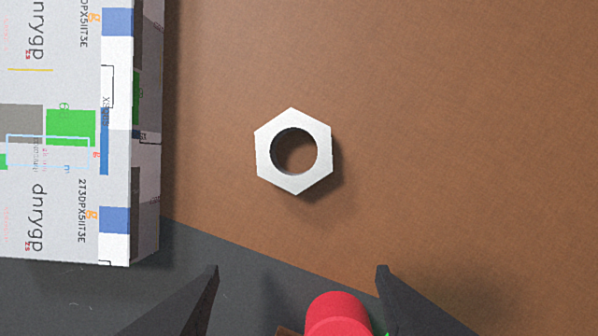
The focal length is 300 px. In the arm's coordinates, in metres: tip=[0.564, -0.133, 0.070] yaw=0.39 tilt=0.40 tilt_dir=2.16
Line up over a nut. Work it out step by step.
Nut: at (270, 147)
Spot straight below the gripper: (303, 245)
Error right in the image ≈ -0.016 m
Error up in the image ≈ 0.056 m
Image right, in the arm's axes = (cos(yaw), sin(yaw)) = (cos(0.39), sin(0.39)) = (0.925, 0.380)
Image up, in the arm's axes = (-sin(yaw), cos(yaw)) = (-0.380, 0.925)
Move = error right × image right + error up × image up = -0.016 × (0.925, 0.380) + 0.056 × (-0.380, 0.925) = (-0.036, 0.046) m
Goal = tip + move = (0.564, -0.133) + (-0.036, 0.046) = (0.528, -0.087) m
Length of the move = √((-0.036)² + 0.046²) = 0.058 m
Lined up to begin with (within 0.02 m)? 0.058 ≥ 0.02, so no
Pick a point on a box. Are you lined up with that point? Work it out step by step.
Box: at (80, 130)
Spot straight below the gripper: (303, 245)
Error right in the image ≈ -0.110 m
Error up in the image ≈ 0.065 m
Image right, in the arm's axes = (cos(yaw), sin(yaw)) = (cos(0.39), sin(0.39)) = (0.925, 0.380)
Image up, in the arm's axes = (-sin(yaw), cos(yaw)) = (-0.380, 0.925)
Move = error right × image right + error up × image up = -0.110 × (0.925, 0.380) + 0.065 × (-0.380, 0.925) = (-0.126, 0.018) m
Goal = tip + move = (0.564, -0.133) + (-0.126, 0.018) = (0.438, -0.115) m
Length of the move = √((-0.126)² + 0.018²) = 0.127 m
Lined up (within 0.02 m)? 0.127 ≥ 0.02, so no
